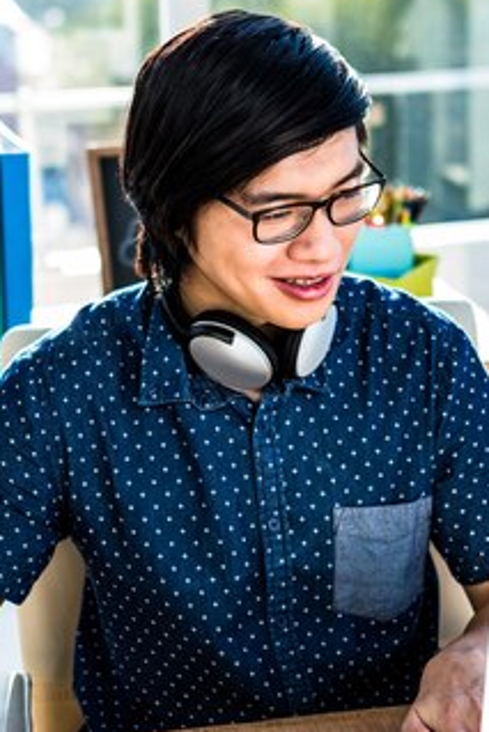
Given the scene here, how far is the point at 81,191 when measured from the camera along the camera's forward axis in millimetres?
3064

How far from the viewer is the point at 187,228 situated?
1.62 m

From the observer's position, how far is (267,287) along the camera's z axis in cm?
159

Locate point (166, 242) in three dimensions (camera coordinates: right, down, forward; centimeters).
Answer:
(-7, -11, 165)

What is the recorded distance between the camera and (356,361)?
5.56 ft

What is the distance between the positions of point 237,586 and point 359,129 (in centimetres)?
41

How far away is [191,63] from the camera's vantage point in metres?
1.56

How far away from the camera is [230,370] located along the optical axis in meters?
1.61

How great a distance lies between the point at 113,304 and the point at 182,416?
0.43 ft

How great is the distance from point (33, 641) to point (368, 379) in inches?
16.3

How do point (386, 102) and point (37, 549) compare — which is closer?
point (37, 549)

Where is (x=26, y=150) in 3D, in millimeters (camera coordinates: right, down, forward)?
(-276, -273, 2404)

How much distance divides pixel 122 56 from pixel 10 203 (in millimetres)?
673

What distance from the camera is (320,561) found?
65.6 inches

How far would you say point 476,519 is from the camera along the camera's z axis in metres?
1.69

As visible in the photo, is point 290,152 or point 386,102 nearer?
point 290,152

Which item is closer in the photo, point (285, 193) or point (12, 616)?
point (285, 193)

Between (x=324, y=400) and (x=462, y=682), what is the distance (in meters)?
0.33

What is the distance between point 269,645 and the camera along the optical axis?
5.49ft

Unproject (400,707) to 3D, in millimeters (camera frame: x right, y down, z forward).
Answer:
(124, 272, 1509)

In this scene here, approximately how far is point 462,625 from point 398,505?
8.7 inches
